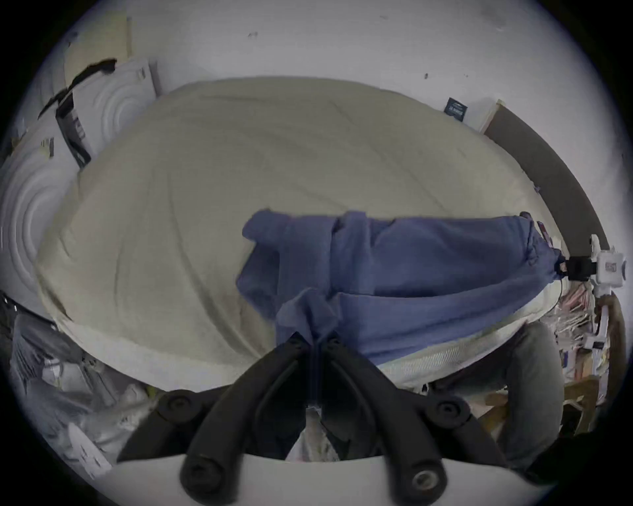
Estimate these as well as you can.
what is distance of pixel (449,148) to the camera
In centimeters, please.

I'd estimate 38.0 cm.

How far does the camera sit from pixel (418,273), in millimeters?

Looks like 187 mm.

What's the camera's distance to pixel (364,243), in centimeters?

Close to 18.3 cm.

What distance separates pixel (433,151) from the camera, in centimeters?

Roughly 33.7 cm from the viewpoint.

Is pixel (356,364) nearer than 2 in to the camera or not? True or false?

false

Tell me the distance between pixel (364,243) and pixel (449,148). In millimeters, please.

I'd say 470 mm.

